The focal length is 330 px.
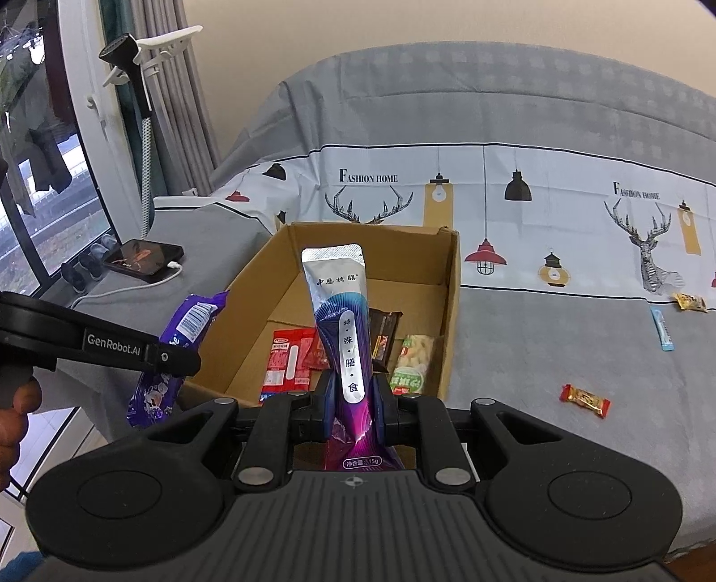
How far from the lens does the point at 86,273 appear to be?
187.1 centimetres

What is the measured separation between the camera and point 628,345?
15.65 inches

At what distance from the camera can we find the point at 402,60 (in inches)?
24.19

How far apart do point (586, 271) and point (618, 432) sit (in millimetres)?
334

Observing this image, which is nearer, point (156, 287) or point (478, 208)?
point (156, 287)

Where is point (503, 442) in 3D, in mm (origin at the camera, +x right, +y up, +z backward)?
(34, -33, -66)

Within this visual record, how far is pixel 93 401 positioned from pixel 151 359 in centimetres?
31.7

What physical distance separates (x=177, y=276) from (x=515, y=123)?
694 mm

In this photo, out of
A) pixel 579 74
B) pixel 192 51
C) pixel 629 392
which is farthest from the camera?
pixel 192 51

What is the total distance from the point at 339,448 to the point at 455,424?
4.4 centimetres

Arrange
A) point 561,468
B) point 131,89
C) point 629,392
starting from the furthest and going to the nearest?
point 131,89
point 629,392
point 561,468

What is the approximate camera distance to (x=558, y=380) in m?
0.39

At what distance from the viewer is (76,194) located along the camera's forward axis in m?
1.89

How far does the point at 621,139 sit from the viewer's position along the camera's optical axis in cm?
49.8

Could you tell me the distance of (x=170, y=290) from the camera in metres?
0.41

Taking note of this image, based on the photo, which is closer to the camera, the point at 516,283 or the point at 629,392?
the point at 629,392

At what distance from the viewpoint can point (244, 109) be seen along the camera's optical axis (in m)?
0.95

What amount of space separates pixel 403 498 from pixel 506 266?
1.966 ft

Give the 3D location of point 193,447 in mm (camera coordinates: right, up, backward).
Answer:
(-36, -33, -64)

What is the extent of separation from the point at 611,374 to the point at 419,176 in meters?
0.53

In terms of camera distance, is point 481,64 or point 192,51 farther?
point 192,51

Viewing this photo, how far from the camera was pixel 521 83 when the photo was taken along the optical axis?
0.55 m

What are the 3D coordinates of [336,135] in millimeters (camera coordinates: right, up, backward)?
(-43, 366, -689)
